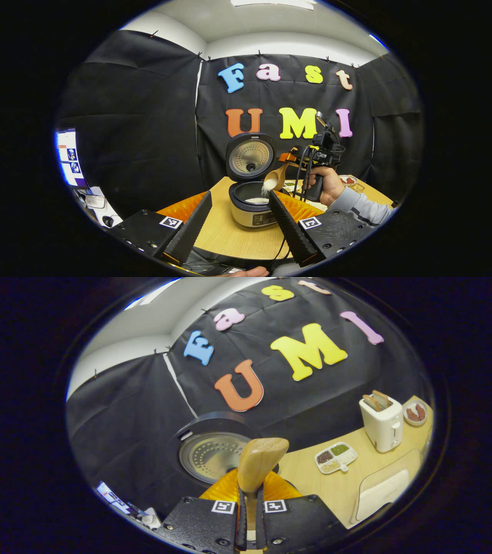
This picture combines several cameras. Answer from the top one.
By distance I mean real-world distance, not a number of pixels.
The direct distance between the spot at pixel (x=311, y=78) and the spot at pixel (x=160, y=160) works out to 144.4 cm.
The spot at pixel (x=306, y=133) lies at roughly 90.8 cm from the camera.
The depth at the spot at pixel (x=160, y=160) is 72.9 cm.
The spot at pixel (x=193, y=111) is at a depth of 97.3 cm.
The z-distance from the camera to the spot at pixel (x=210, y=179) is 103.6 cm.
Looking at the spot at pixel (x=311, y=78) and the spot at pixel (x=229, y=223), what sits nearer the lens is the spot at pixel (x=229, y=223).
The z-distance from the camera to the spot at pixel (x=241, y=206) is 35.2 cm.
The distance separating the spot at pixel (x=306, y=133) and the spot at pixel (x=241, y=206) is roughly 81.6 cm.
